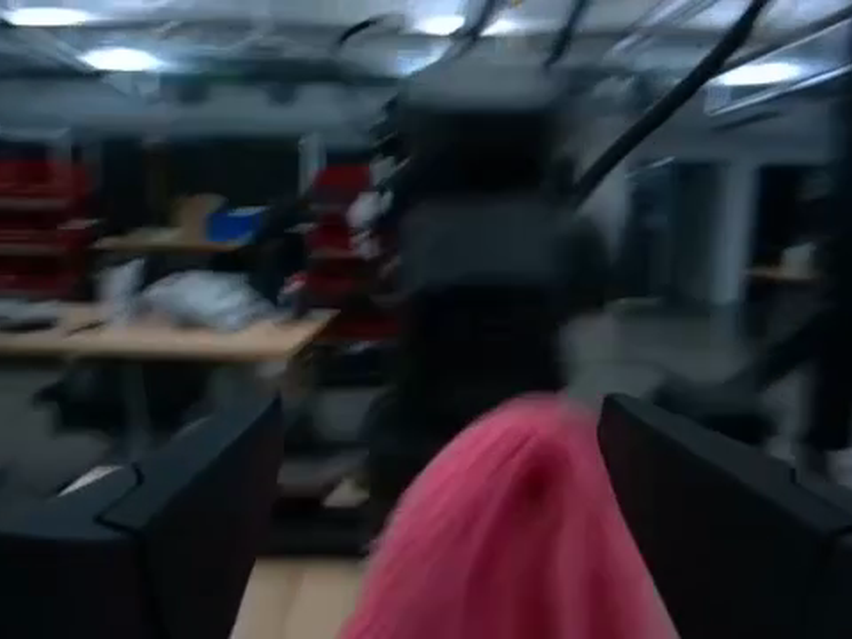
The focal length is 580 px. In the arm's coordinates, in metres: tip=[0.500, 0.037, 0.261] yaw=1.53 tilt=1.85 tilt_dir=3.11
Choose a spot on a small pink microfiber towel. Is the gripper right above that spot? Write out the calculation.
Small pink microfiber towel: at (517, 517)
Going straight down, the gripper lands at: (451, 553)
Gap right in the picture ≈ 0.015 m
Gap up in the picture ≈ 0.011 m
Picture right, in the arm's axes = (cos(yaw), sin(yaw)) = (cos(1.53), sin(1.53)) = (0.041, 0.999)
Picture up, in the arm's axes = (-sin(yaw), cos(yaw)) = (-0.999, 0.041)
Move = gap right × picture right + gap up × picture up = 0.015 × (0.041, 0.999) + 0.011 × (-0.999, 0.041) = (-0.010, 0.015) m
Target = tip + move = (0.500, 0.037) + (-0.010, 0.015) = (0.490, 0.052) m
Length of the move = √((-0.010)² + 0.015²) = 0.018 m
Lined up (within 0.02 m)? 0.018 < 0.02, so yes
